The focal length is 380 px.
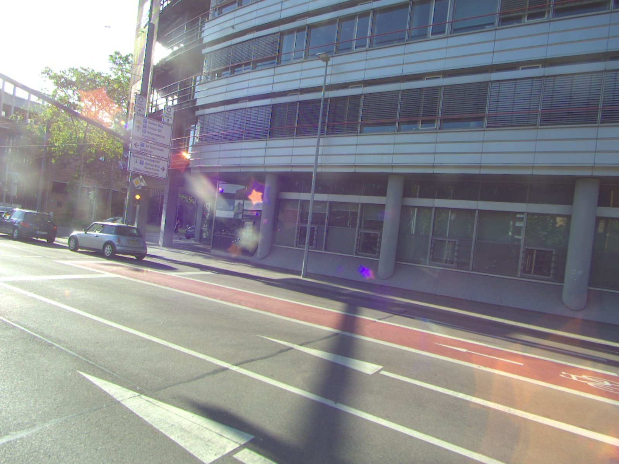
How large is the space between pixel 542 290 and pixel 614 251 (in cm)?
241

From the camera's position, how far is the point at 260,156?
17677 mm

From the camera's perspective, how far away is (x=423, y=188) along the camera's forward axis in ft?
49.7

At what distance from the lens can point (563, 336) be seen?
32.4ft

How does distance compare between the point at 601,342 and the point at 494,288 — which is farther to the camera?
the point at 494,288

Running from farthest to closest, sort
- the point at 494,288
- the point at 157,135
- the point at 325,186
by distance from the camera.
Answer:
the point at 157,135 → the point at 325,186 → the point at 494,288

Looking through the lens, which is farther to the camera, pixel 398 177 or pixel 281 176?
pixel 281 176

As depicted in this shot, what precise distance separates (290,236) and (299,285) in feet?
15.8

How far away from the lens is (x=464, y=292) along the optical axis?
13.4 meters

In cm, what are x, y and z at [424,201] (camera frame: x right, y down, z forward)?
(437, -113, 1487)

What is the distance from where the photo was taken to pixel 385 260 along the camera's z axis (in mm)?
14805

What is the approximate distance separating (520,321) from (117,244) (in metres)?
14.2

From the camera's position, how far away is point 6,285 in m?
7.18

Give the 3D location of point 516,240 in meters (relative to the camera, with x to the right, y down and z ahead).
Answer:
(7.19, 0.30, 13.64)

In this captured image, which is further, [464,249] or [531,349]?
[464,249]

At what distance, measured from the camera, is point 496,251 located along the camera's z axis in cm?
1385

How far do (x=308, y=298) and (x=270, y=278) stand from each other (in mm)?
3548

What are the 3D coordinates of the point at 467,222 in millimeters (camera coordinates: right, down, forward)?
(5879, -349, 14534)

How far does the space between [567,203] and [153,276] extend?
1349cm

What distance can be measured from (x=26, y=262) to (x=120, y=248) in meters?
4.20

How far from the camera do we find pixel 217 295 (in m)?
9.41

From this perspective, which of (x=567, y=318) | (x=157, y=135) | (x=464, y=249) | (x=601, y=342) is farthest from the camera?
(x=157, y=135)

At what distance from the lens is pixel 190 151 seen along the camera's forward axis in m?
25.5
